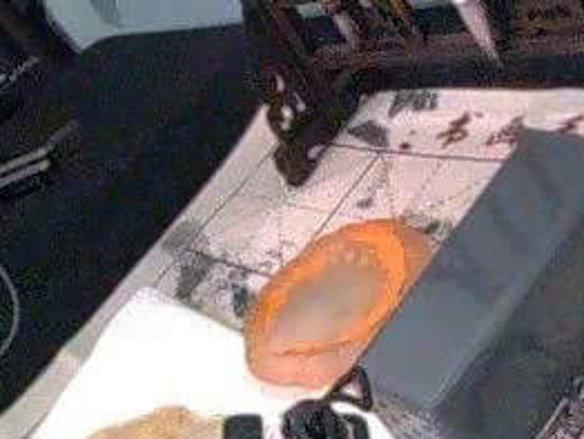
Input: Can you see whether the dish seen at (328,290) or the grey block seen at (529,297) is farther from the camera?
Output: I'd go with the dish.
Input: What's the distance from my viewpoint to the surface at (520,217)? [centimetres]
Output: Depth: 32.0 centimetres.
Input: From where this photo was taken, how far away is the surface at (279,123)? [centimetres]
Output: About 52.9 centimetres from the camera.
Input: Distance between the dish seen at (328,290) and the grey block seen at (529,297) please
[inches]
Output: They're about 5.7 inches apart.
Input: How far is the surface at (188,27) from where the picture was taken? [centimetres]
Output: About 88.5 centimetres.
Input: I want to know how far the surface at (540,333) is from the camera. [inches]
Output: 12.1 inches, roughly.
